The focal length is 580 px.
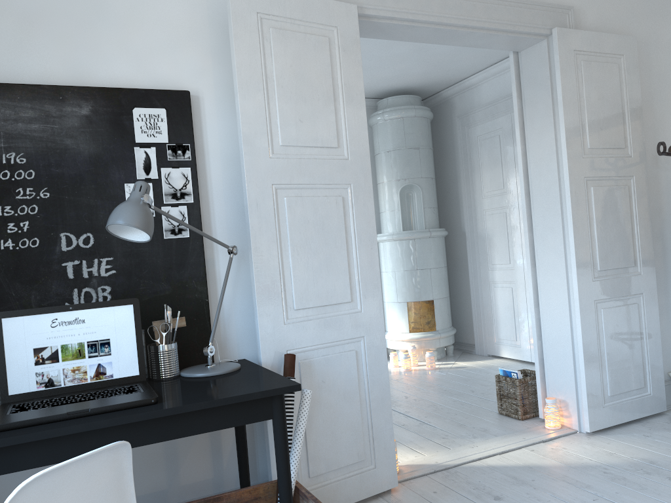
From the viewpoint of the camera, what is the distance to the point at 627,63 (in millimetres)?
3544

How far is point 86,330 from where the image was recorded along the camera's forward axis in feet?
6.44

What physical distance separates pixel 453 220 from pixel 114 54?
15.0 feet

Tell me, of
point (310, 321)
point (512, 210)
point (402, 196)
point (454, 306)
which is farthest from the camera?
point (454, 306)

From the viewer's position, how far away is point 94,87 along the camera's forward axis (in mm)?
2301

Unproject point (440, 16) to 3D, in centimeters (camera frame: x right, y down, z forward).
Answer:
(55, -128, 304)

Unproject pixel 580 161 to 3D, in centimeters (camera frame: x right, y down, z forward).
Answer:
(141, -58, 336)

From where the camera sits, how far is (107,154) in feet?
7.59

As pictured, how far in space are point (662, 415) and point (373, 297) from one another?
2160mm

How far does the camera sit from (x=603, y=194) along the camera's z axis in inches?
135

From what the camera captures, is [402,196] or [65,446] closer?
[65,446]

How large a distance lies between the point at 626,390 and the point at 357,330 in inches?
73.0

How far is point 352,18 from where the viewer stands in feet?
9.07

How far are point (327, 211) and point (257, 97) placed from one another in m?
0.58

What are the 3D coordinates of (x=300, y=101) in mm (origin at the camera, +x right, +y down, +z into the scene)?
(-156, -714, 2587)

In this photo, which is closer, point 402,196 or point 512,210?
point 512,210

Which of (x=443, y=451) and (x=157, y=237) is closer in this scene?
(x=157, y=237)

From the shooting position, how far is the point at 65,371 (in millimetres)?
1933

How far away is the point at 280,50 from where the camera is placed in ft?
8.33

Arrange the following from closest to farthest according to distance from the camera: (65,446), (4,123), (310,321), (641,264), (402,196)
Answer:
(65,446), (4,123), (310,321), (641,264), (402,196)

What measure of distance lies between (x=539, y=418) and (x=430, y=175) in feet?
9.71

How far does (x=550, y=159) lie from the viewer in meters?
3.44

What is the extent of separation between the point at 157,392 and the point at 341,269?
1.05m
